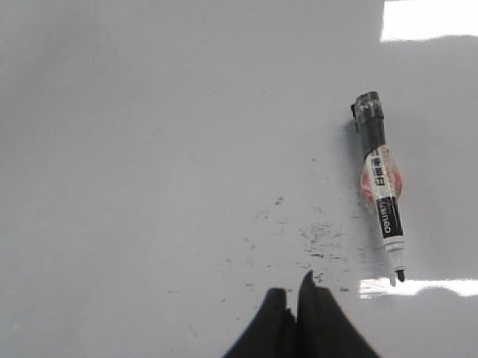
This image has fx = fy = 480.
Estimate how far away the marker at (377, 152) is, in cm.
34.3
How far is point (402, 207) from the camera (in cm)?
35.8
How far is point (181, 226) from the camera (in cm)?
36.2
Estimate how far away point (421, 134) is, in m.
0.367
